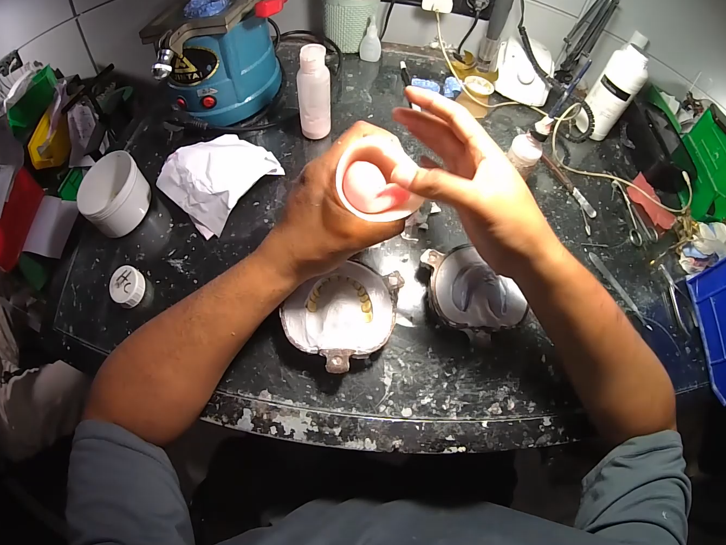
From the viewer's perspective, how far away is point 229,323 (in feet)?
0.786

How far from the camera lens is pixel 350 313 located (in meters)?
0.285

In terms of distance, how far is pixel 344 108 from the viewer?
16.72 inches

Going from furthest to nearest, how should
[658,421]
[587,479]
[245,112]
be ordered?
1. [245,112]
2. [587,479]
3. [658,421]

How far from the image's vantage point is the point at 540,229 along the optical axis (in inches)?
8.12

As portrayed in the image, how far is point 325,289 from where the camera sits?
303 millimetres

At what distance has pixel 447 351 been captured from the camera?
30.4cm

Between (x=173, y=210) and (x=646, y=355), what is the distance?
1.672ft

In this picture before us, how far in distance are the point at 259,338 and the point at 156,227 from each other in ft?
0.629

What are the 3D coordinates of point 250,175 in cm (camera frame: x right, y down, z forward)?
(-12.2, -10.0, 33.1)

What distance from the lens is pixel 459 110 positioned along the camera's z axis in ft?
0.749

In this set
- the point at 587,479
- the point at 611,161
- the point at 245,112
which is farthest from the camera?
the point at 611,161

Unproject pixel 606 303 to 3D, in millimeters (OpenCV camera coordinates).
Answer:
(182, 27, 203)

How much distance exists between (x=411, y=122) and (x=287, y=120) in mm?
220

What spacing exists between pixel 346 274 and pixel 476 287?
125mm

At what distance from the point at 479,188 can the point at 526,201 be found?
38 mm

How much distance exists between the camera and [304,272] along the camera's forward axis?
0.254 meters

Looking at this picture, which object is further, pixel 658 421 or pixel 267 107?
pixel 267 107

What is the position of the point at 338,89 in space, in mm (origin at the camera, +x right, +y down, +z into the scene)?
(-42, -267, 437)

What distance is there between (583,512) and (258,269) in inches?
14.69

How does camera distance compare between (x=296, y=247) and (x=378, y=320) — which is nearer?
(x=296, y=247)

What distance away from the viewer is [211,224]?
333 mm

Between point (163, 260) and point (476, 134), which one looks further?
point (163, 260)
